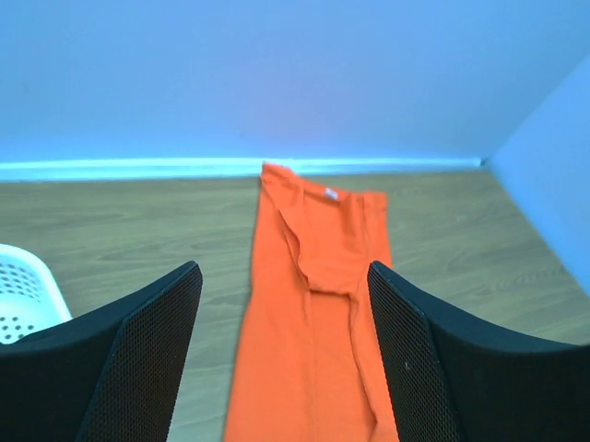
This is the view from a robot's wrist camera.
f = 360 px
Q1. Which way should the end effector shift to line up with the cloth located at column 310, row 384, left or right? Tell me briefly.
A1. Should be right.

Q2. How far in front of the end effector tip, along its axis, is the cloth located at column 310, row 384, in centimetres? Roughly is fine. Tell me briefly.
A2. 5 centimetres ahead.

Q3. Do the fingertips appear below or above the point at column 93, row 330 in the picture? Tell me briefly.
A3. The fingertips appear above the point at column 93, row 330 in the picture.

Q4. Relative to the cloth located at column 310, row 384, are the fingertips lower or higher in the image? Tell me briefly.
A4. In the image, the fingertips appear higher than the cloth located at column 310, row 384.

